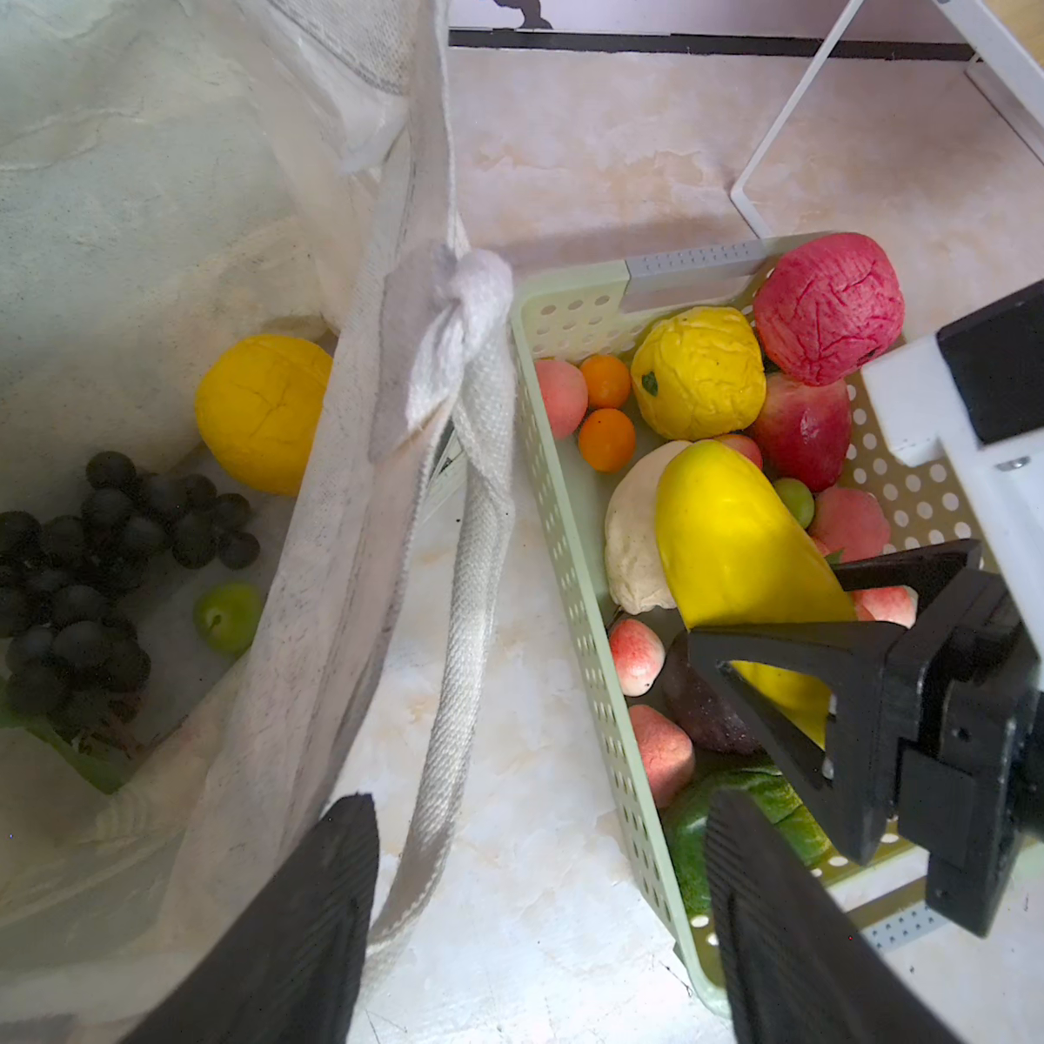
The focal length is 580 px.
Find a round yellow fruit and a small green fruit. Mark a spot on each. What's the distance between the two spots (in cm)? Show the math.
Round yellow fruit: at (263, 411), depth ≈ 25.4 cm
Small green fruit: at (228, 619), depth ≈ 27.0 cm
Difference across the image ≈ 9.1 cm
Depth difference = 27.0 − 25.4 = 1.6 cm
Straight-line distance = √(difference across the image² + depth difference²) = √(9.1² + 1.6²) = 9.2 cm
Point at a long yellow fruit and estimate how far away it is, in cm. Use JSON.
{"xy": [732, 542], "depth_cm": 20.7}
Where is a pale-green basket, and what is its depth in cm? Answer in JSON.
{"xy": [552, 316], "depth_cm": 29.7}
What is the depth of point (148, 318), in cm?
25.9
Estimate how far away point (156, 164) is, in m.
0.220
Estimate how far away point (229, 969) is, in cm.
6.0
